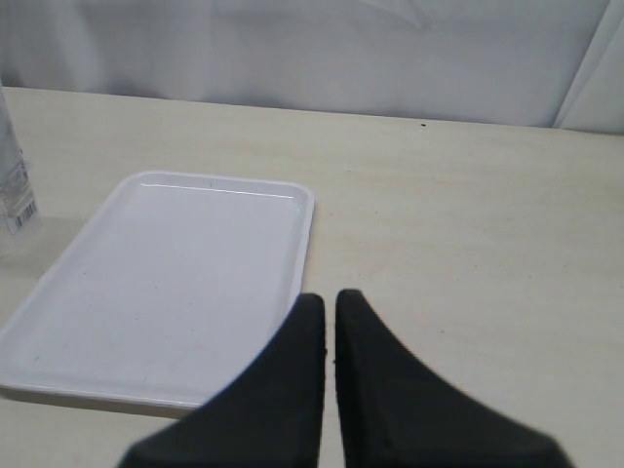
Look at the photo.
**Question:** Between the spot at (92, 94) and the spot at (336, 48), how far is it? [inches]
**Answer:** 15.0 inches

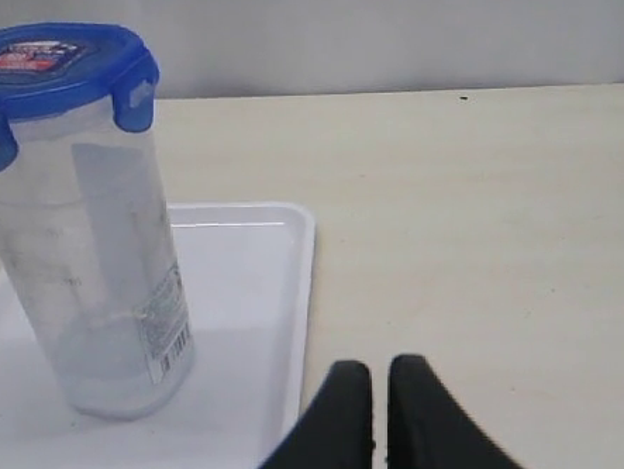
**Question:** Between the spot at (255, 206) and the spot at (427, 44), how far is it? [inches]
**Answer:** 10.2 inches

